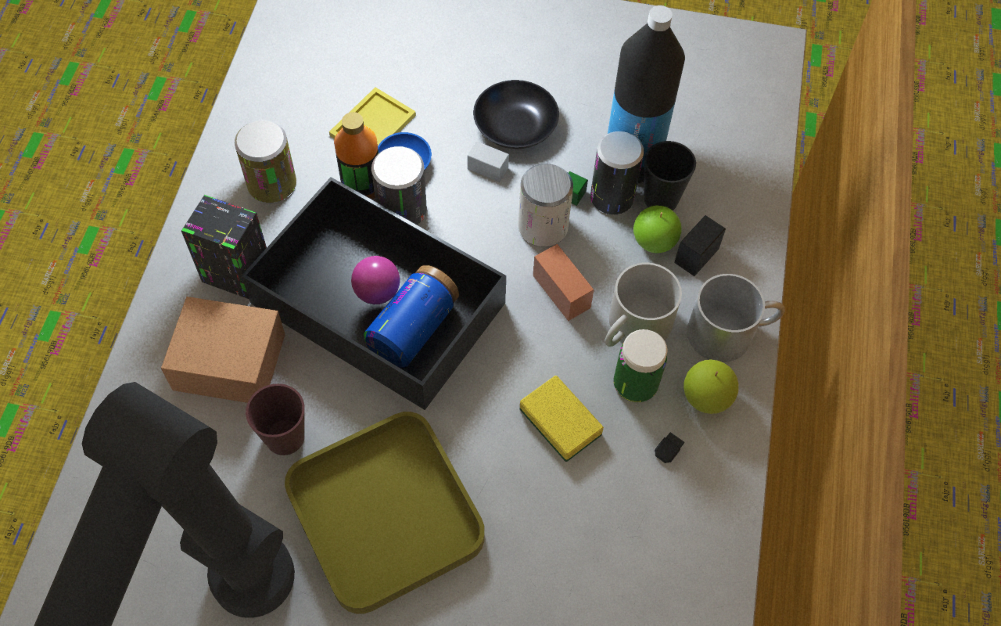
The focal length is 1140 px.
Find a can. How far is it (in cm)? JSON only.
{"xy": [266, 160], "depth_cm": 160.6}
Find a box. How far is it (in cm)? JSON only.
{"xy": [223, 349], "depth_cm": 150.0}
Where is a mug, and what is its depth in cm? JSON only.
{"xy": [730, 312], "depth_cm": 161.5}
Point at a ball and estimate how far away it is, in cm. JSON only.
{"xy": [375, 280], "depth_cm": 153.2}
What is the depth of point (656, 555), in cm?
144.3
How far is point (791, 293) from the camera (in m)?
2.077
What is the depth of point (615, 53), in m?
1.855
